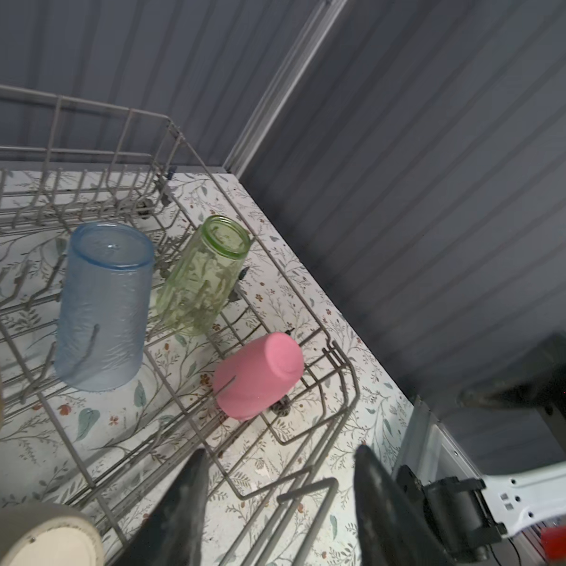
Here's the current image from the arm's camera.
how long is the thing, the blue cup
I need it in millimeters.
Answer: 154 millimeters.
